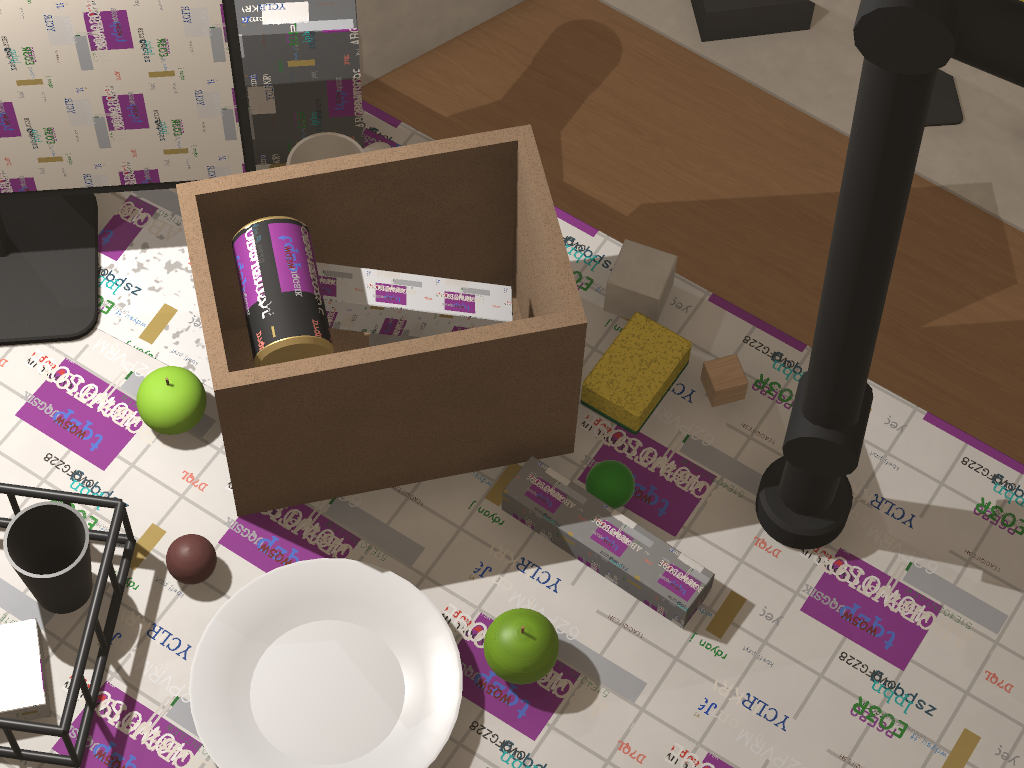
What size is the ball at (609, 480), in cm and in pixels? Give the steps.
Real span ~ 4.1 cm
Edges: (591, 468), (631, 495)
Apparent span = sqrt((631 - 591)**2 + (495 - 468)**2) = 48 px
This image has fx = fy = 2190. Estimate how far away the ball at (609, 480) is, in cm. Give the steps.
Distance = focal length * real span / apparent span = 2190 * 4.1 / 48 = 187.1 cm
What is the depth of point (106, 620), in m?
1.84
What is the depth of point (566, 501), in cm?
187.3
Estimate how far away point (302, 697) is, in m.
1.81
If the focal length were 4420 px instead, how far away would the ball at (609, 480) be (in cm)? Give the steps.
Distance = focal length * real span / apparent span = 4420 * 4.1 / 48 = 377.5 cm
